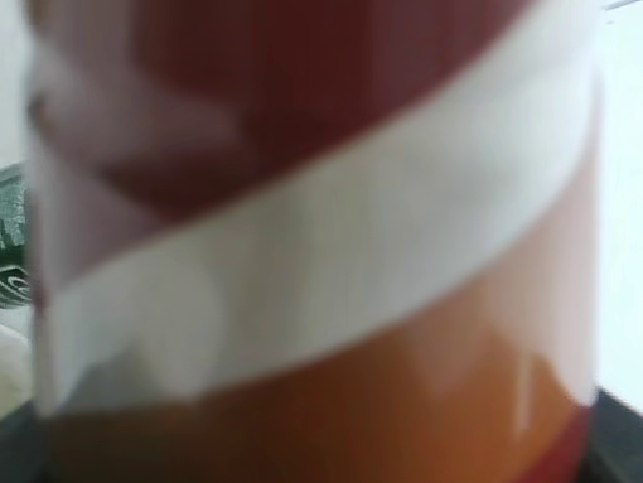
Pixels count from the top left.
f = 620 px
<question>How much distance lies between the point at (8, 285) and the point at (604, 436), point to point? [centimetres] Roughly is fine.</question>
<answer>About 21 centimetres.</answer>
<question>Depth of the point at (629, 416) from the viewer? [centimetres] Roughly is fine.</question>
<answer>About 8 centimetres.</answer>
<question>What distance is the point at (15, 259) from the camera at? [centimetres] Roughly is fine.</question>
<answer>About 22 centimetres.</answer>
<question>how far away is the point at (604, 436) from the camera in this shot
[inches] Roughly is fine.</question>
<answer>About 3 inches.</answer>
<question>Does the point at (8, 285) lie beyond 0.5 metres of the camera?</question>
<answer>No.</answer>
